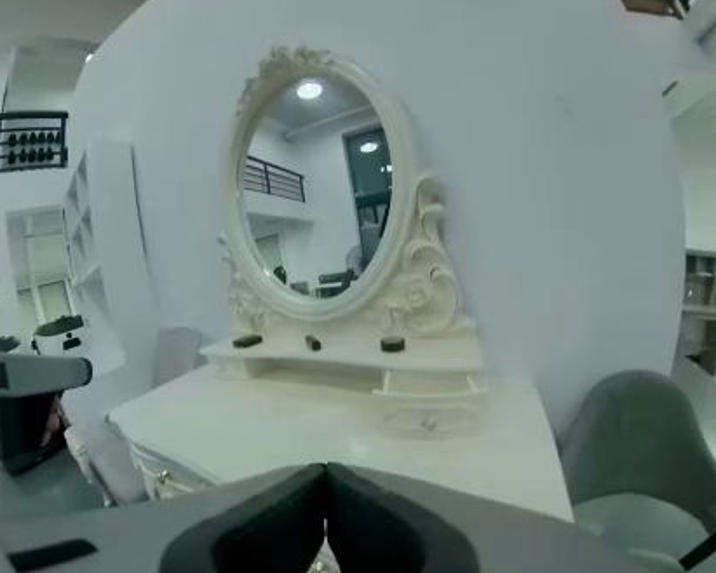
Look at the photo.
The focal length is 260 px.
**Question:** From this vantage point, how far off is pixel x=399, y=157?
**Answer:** 0.519 metres.

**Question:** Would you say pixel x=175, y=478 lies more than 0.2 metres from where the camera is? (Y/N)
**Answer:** Y.

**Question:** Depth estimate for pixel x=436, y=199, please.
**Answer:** 0.508 metres.

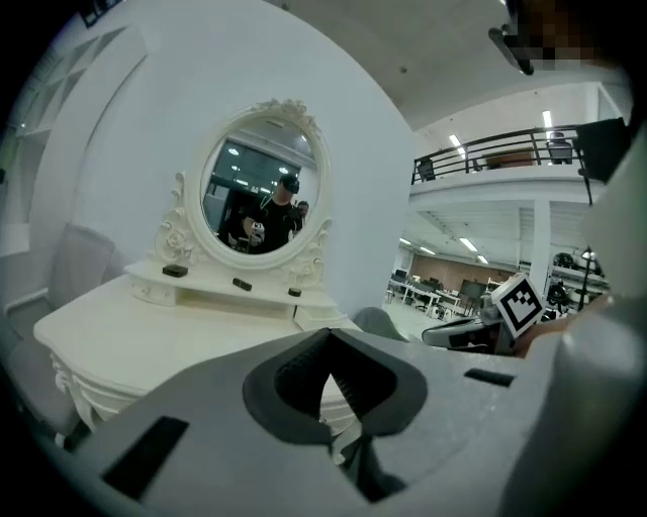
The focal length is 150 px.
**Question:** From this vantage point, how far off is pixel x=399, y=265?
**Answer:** 5.809 metres.

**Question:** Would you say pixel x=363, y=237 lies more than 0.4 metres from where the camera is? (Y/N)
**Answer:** Y.

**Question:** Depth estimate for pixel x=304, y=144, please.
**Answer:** 0.556 metres.

